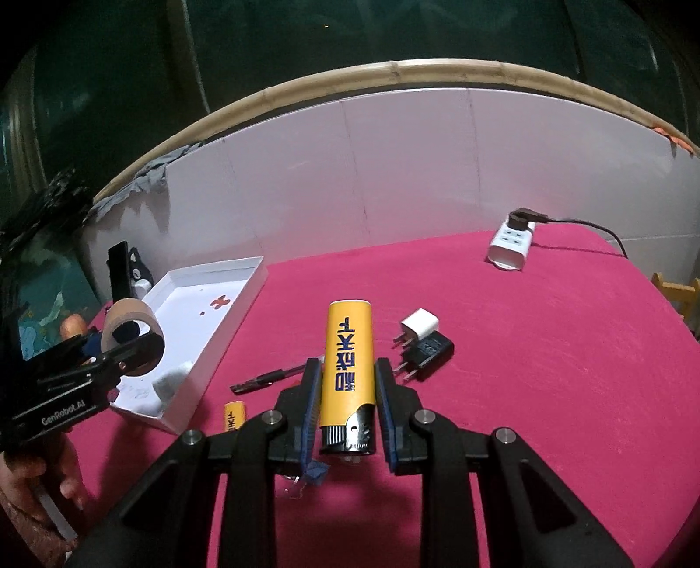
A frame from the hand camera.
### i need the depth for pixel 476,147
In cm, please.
Roughly 34.0 centimeters

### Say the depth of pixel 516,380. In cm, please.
Roughly 20.0 centimeters

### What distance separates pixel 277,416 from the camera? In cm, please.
Roughly 7.6 centimeters

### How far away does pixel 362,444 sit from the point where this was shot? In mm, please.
Roughly 95 millimeters

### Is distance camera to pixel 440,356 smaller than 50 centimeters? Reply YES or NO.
YES

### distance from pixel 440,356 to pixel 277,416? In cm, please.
Roughly 18.6 centimeters

